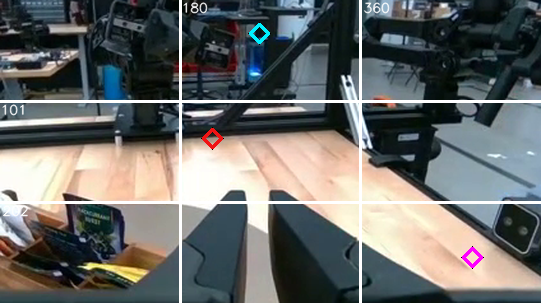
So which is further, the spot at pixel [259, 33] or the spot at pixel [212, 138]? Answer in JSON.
{"estimate": "spot at pixel [259, 33]"}
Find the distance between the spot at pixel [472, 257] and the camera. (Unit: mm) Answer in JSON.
{"estimate_mm": 444}
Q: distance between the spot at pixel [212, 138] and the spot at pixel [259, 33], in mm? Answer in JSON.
{"estimate_mm": 3287}
